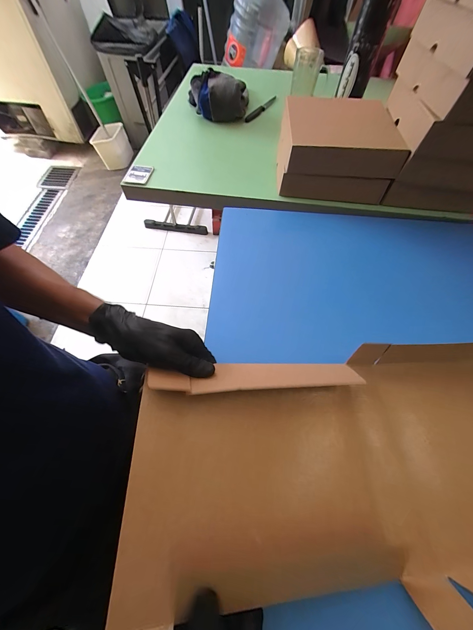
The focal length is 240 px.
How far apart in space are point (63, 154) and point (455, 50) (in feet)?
7.97

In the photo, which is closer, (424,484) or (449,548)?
(449,548)

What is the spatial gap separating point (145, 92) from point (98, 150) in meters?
1.08

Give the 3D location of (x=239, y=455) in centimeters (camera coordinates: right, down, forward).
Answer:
(0.4, 16.0, 26.7)

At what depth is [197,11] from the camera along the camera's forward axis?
1.51 m

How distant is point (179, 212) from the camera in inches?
60.81

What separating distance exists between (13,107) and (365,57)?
229.0cm

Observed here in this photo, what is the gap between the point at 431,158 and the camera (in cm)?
43.7

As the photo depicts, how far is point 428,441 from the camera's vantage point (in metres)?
0.31

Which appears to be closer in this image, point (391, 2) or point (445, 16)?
point (445, 16)

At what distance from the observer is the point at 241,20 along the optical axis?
1.09 metres

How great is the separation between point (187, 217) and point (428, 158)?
1.34m

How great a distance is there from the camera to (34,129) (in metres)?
1.73

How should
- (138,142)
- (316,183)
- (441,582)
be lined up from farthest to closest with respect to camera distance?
(138,142) → (316,183) → (441,582)

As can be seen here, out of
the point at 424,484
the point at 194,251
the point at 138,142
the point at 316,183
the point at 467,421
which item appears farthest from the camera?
the point at 138,142

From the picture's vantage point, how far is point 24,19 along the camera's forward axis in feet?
4.31

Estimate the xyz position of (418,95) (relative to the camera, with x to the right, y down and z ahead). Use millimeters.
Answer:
(329, -397, 427)

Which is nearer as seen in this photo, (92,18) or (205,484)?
(205,484)

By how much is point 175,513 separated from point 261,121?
0.94 meters

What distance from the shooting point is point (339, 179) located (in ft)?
1.63

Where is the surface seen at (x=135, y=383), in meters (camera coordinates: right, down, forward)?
(-0.199, 0.136, 0.464)

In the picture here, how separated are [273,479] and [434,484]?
0.20m

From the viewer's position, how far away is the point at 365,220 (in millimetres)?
515
